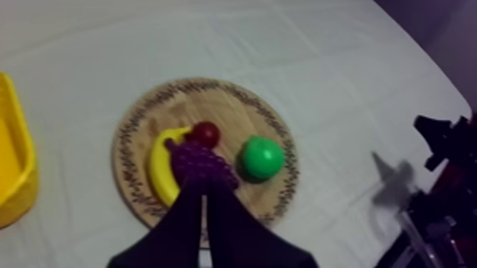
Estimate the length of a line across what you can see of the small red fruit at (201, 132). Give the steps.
True size ≈ 4.5 cm
Endpoints: (193, 129), (218, 138)
Apparent size = √((218 − 193)² + (138 − 129)²) = 27 px
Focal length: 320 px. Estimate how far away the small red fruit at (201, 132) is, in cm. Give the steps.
Distance from the camera = focal length × true size / apparent size = 320 × 4.5 / 27 = 53.3 cm
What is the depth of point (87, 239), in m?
0.428
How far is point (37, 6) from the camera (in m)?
0.547
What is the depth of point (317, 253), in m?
0.484
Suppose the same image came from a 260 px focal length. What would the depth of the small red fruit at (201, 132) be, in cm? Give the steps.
Distance from the camera = focal length × true size / apparent size = 260 × 4.5 / 27 = 43.3 cm
